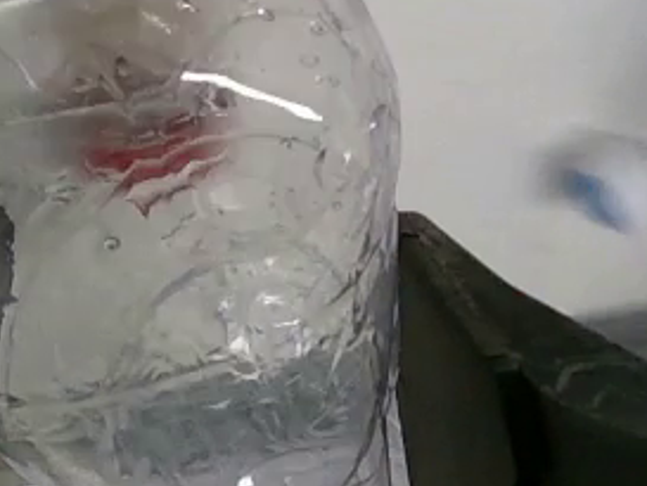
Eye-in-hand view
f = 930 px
Prompt: Please give distance of pixel (598, 122) from pixel (446, 408).
(a) 33.0 cm
(b) 148.8 cm
(c) 70.1 cm
(d) 15.6 cm
Response: a

Prompt: am i right that pixel (543, 41) is further from camera than pixel (446, 408)
(a) No
(b) Yes
Response: b

Prompt: Depth reading at pixel (463, 378)?
(a) 5.5 cm
(b) 18.3 cm
(c) 10.0 cm
Response: c

Prompt: Figure out whether pixel (612, 202) or pixel (615, 27) is nearer the camera.
(a) pixel (615, 27)
(b) pixel (612, 202)
Response: a

Prompt: Please tell me the depth of pixel (598, 122) as seen from the camera.
(a) 41.4 cm
(b) 78.7 cm
Response: a

Prompt: Quick check: how far is pixel (612, 202) from pixel (643, 67)?
(a) 6.9 cm
(b) 4.5 cm
Response: a

Prompt: Range to pixel (643, 67)?
(a) 86.4 cm
(b) 19.7 cm
(c) 41.2 cm
Response: c

Prompt: If I drew a straight line from pixel (463, 378) to pixel (615, 27), how long would it be?
(a) 50.7 cm
(b) 125.3 cm
(c) 32.3 cm
(d) 79.7 cm
Response: c

